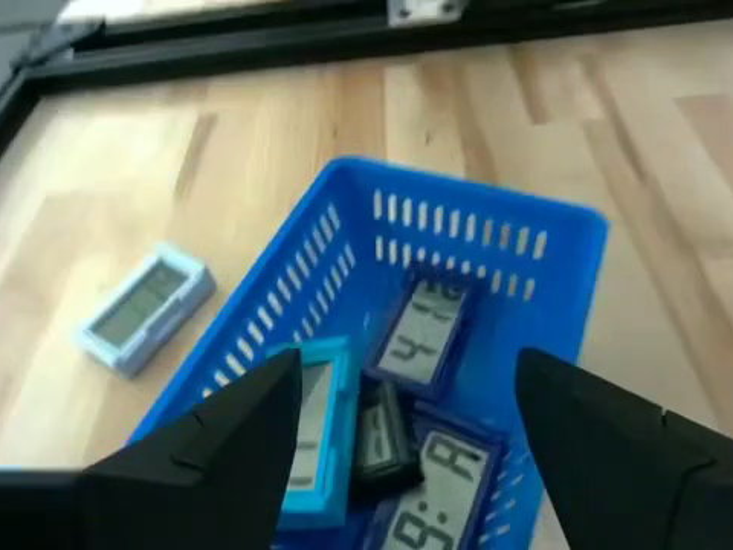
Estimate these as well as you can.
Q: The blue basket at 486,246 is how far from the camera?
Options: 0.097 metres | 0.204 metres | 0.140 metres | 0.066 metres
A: 0.204 metres
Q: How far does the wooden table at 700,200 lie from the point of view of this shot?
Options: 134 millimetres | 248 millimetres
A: 248 millimetres
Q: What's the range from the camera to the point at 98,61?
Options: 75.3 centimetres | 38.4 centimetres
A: 38.4 centimetres
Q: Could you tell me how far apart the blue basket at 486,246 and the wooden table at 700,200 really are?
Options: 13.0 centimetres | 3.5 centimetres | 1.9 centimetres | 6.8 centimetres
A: 13.0 centimetres
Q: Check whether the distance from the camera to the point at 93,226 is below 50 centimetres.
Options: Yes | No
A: Yes
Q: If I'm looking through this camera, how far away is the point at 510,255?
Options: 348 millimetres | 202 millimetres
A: 202 millimetres
